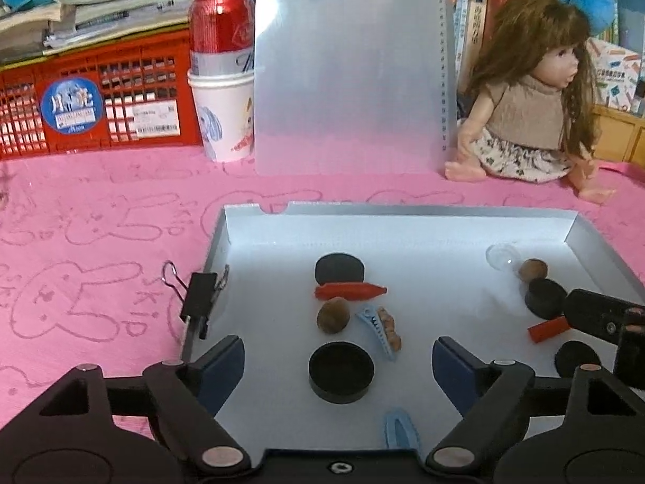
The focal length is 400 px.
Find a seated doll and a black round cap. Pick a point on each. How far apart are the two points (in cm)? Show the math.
Seated doll: pixel (529, 127), depth ≈ 41.1 cm
Black round cap: pixel (341, 371), depth ≈ 19.9 cm
Gap in the image plane ≈ 30.1 cm
Depth gap = 41.1 − 19.9 = 21.2 cm
Total distance = √(gap in the image plane² + depth gap²) = √(30.1² + 21.2²) = 36.8 cm
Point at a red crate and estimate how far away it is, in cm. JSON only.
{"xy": [132, 72], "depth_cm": 39.2}
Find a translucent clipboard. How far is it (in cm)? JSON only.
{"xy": [353, 8], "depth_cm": 37.5}
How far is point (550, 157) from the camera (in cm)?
42.6
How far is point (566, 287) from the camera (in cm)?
27.5
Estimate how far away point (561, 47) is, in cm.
33.3
